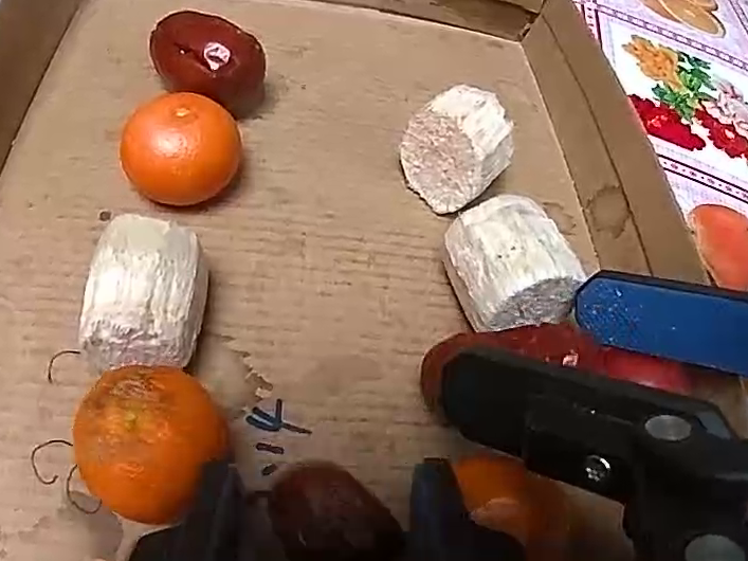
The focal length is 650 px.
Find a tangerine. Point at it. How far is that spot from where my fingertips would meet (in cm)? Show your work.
Where the fingertips would meet: at (322, 480), depth ≈ 13.1 cm
Tangerine: at (183, 144), depth ≈ 16.5 cm
Ahead = object depth - fingertip depth = 16.5 - 13.1 = 3.4 cm
Right of the fingertips ≈ -3.7 cm
Down from the fingertips ≈ -7.8 cm
Distance = √(ahead² + right² + down²) = √(3.4² + (-3.7)² + (-7.8)²) = 9.3 cm
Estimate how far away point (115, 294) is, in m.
0.135
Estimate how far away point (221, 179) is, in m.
0.175
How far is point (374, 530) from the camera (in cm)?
12.4
